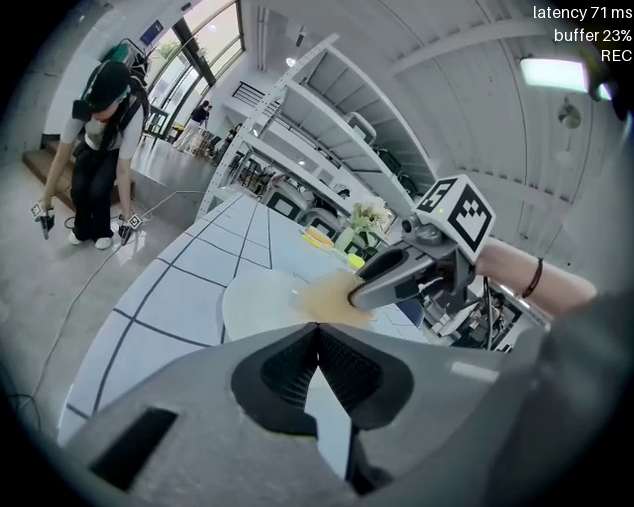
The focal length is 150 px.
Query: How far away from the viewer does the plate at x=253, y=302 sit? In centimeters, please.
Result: 14.3 centimeters
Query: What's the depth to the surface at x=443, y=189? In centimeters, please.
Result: 13.2 centimeters
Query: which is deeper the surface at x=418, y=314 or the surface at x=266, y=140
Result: the surface at x=266, y=140
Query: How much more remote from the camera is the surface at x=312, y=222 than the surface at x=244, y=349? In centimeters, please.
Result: 117.7 centimeters
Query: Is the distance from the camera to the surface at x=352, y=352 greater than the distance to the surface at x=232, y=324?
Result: no
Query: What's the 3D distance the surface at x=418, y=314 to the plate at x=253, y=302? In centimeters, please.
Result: 57.7 centimeters
